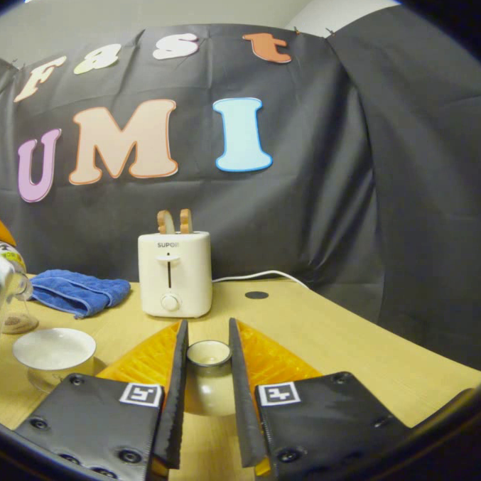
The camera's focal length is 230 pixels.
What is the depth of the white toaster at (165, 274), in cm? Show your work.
Real span ≈ 14.4 cm
Edges: (138, 276), (210, 273)
Span in the image = √((210 − 138)² + (276 − 273)²) = 72 px
Depth = focal length × real span / span in the image = 230 × 14.4 / 72 = 46.0 cm
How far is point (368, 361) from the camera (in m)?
0.200
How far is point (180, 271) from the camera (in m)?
0.420
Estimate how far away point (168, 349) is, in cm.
10.5
